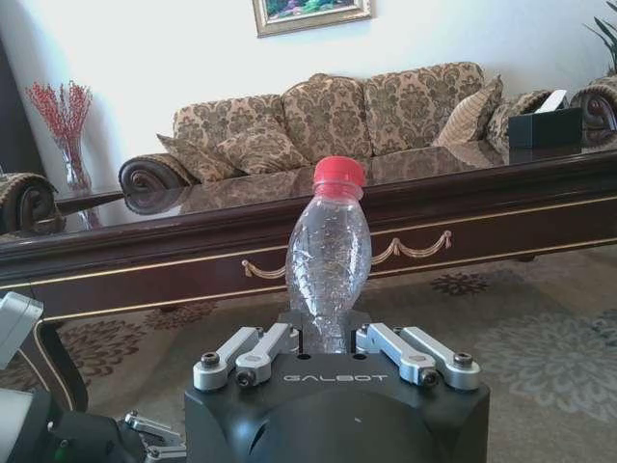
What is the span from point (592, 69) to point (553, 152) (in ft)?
8.336

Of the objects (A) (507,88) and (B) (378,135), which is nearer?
(B) (378,135)

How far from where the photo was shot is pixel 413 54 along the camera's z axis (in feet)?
8.658

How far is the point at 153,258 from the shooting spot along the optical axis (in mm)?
833

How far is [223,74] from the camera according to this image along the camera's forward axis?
8.868ft

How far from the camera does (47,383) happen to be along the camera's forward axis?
3.015ft

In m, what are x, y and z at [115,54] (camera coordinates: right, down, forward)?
(-1.352, -1.289, 2.682)

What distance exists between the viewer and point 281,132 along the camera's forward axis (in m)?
2.415

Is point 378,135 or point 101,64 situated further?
point 101,64

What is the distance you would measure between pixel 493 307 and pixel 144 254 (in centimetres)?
106.6

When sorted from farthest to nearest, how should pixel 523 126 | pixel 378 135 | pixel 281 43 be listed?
pixel 281 43, pixel 378 135, pixel 523 126

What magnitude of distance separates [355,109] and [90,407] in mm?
2134

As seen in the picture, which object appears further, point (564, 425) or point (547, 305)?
point (547, 305)

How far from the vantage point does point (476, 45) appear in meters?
2.612

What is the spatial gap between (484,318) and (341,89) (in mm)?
1796

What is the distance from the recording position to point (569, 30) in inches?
101.28

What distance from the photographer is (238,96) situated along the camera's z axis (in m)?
2.741

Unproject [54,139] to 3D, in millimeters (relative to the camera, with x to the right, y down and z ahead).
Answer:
(-1760, -670, 2642)

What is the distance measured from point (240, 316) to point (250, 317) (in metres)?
0.049

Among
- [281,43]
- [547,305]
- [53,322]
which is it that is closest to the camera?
[53,322]

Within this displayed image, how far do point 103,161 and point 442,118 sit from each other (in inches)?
96.71

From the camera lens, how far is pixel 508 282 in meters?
1.389

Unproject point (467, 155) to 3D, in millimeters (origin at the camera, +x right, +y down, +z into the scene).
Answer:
(441, -212, 1015)
